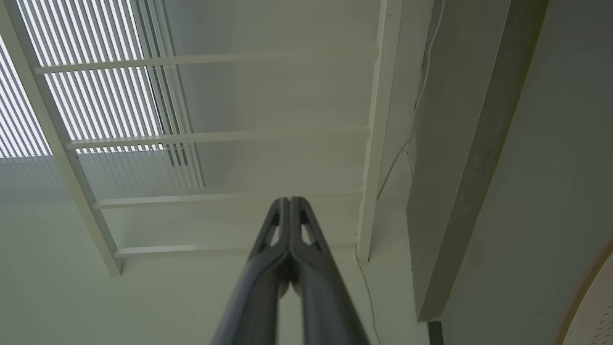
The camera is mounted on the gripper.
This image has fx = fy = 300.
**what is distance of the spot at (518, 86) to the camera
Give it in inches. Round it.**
Around 24 inches

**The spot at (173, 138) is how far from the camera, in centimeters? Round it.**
Around 86 centimeters

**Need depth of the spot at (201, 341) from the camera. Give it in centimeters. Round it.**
Around 94 centimeters

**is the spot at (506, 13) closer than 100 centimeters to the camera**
Yes

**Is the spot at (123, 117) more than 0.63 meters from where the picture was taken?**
Yes

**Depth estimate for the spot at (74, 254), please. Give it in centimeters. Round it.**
Around 99 centimeters

